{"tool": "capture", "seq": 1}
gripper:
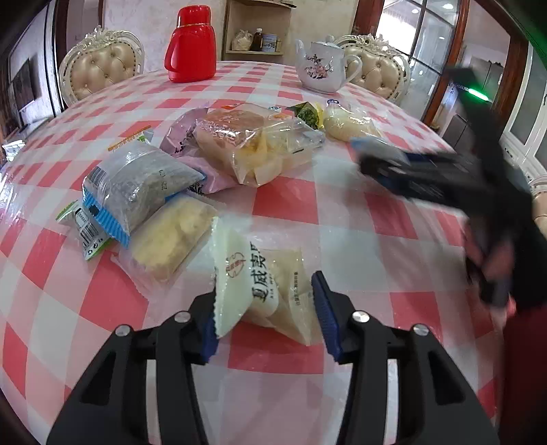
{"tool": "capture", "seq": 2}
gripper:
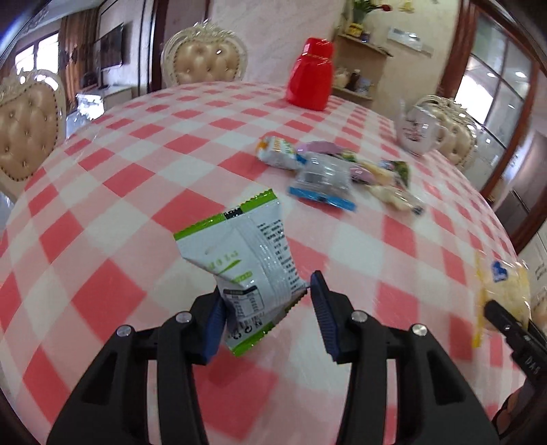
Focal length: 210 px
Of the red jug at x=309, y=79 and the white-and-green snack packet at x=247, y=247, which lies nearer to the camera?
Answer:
the white-and-green snack packet
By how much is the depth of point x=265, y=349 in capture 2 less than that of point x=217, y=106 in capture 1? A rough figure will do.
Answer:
8 inches
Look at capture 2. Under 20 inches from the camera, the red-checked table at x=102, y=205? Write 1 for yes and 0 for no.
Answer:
1
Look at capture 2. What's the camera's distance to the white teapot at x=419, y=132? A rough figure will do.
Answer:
17 inches
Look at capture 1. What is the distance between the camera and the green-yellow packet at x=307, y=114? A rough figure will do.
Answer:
10 inches
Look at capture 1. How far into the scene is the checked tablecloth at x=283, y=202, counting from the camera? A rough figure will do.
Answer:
7 inches
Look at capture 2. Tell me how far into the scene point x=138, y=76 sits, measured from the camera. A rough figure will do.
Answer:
69 inches
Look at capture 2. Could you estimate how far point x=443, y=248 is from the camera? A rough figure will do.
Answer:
9 inches
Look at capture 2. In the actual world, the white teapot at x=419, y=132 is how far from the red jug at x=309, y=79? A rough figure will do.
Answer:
13 inches
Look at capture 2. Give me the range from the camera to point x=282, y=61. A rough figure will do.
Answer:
41 inches
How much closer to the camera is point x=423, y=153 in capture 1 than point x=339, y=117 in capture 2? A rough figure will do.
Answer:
15 inches
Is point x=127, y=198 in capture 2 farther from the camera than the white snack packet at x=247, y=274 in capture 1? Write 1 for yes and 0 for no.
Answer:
1
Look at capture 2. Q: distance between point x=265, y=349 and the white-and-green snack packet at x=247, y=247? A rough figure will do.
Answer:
3 inches
